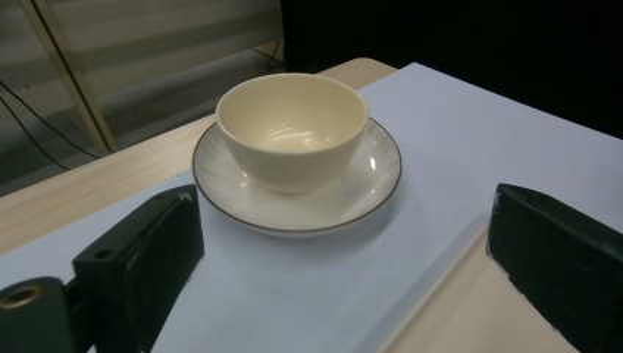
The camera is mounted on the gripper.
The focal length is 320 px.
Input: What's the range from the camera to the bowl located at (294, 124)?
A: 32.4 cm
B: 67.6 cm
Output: A: 32.4 cm
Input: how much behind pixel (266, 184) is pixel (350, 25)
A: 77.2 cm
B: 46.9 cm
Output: A: 77.2 cm
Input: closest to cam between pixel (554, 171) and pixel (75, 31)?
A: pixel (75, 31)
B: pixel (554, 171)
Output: B: pixel (554, 171)
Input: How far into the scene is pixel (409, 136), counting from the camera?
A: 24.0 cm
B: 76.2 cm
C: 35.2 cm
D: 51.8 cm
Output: C: 35.2 cm
